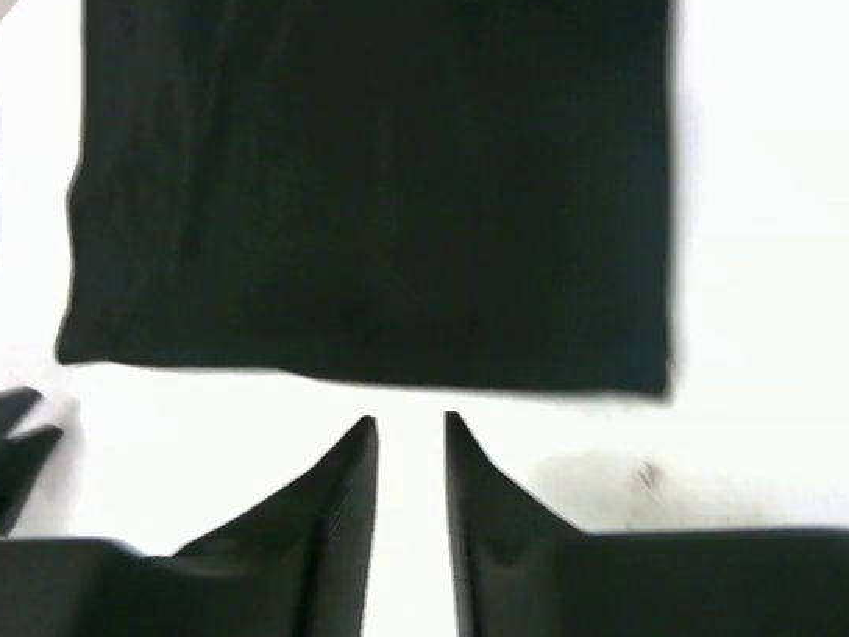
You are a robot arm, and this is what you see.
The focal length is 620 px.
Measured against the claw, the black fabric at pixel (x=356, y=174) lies left.
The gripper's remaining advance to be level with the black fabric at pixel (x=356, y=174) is 6.1 in.
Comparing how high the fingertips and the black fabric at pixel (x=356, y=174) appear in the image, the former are lower.
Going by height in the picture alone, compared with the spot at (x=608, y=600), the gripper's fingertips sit higher.
